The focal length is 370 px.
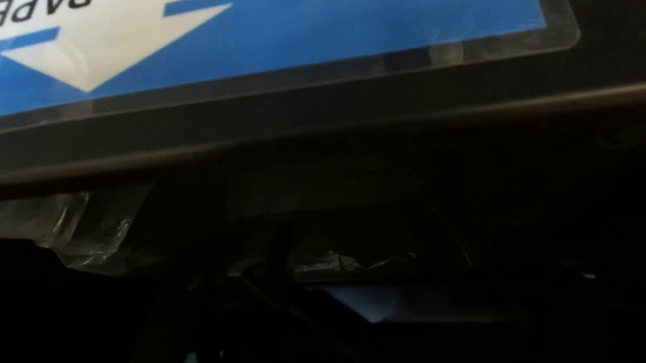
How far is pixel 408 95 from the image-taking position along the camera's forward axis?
0.329ft

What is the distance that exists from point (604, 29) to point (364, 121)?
0.212 feet

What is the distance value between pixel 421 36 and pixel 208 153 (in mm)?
71

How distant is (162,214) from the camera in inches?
14.39

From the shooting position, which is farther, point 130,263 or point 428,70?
point 130,263

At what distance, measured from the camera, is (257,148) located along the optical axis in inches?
4.31

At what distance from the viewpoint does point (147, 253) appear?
1.189 feet

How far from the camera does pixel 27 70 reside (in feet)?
0.45

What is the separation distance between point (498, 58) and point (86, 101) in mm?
129

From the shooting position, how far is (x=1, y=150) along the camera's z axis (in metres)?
0.13

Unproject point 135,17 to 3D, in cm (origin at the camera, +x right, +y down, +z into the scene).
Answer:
(-6.9, -6.0, 13.4)

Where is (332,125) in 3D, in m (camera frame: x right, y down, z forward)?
(0.002, -0.016, 0.103)

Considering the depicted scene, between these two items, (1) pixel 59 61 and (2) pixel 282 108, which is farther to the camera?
(1) pixel 59 61

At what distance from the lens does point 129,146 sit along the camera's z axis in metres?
0.12

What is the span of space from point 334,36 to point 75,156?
0.09 metres

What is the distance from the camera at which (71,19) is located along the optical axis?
14.2cm

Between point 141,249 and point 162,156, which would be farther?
point 141,249

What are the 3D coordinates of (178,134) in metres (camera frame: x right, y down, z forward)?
(-0.044, -0.015, 0.112)

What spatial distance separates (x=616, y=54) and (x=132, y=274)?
1.315 feet

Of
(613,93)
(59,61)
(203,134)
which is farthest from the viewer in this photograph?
(59,61)

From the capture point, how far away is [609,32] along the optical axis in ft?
0.31

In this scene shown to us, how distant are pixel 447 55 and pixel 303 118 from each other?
43 mm

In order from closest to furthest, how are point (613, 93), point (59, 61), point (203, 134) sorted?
1. point (613, 93)
2. point (203, 134)
3. point (59, 61)
